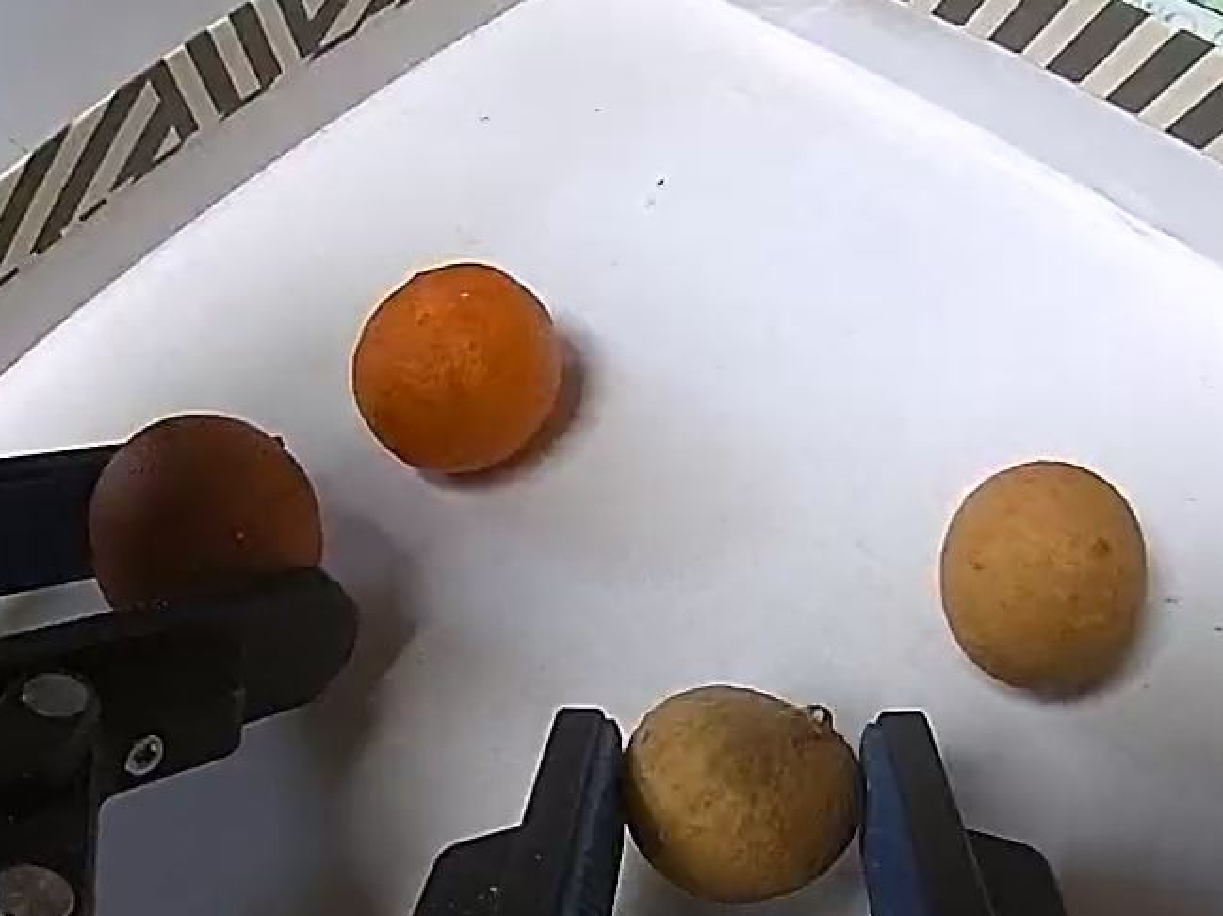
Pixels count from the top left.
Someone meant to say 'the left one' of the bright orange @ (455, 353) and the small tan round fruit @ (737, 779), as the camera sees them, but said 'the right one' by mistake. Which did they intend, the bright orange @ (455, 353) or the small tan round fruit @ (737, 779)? the bright orange
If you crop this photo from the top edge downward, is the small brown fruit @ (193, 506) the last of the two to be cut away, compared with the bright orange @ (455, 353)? yes
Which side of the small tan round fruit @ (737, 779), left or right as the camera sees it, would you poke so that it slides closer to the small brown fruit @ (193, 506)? right
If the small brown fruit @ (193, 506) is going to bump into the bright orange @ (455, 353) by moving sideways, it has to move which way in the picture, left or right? right
